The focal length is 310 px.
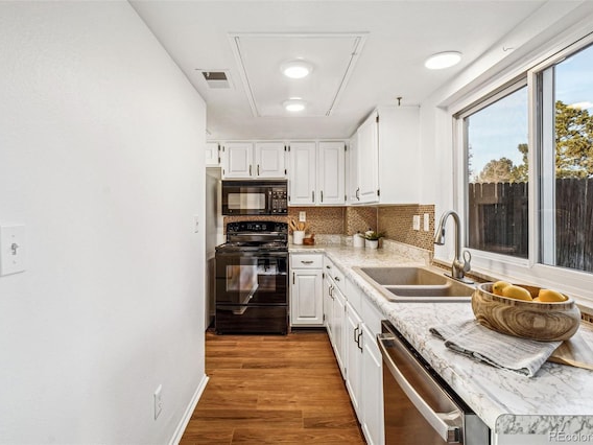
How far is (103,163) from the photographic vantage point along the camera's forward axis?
102 cm

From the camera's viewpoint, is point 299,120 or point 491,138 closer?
point 491,138

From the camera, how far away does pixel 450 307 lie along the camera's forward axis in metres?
1.30

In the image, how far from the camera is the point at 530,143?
1479 mm

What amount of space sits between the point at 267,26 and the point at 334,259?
5.86 ft

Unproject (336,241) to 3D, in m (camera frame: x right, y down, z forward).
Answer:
(0.48, 0.24, 3.86)

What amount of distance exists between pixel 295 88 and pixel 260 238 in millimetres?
1915

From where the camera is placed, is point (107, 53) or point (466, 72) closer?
point (107, 53)

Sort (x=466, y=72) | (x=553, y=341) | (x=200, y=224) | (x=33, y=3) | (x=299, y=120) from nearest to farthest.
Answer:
(x=33, y=3) → (x=553, y=341) → (x=466, y=72) → (x=200, y=224) → (x=299, y=120)

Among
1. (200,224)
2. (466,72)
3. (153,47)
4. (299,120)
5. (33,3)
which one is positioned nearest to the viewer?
(33,3)

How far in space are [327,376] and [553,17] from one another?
7.86 feet

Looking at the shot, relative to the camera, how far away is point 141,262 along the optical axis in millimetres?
1301

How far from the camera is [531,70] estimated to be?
4.80 feet

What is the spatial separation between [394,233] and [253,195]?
153cm

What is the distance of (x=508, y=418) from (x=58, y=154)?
121 cm

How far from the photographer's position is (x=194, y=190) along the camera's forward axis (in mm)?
2045

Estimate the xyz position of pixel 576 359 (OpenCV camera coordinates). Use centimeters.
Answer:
(71, 35, 83)

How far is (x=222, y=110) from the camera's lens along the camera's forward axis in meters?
2.50

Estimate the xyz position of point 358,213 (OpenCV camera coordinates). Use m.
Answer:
(0.73, -0.11, 3.78)

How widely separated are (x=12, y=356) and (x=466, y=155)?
2360 millimetres

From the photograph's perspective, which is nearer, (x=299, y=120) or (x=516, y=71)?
(x=516, y=71)

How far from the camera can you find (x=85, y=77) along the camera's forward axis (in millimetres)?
917

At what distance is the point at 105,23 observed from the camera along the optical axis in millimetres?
1027
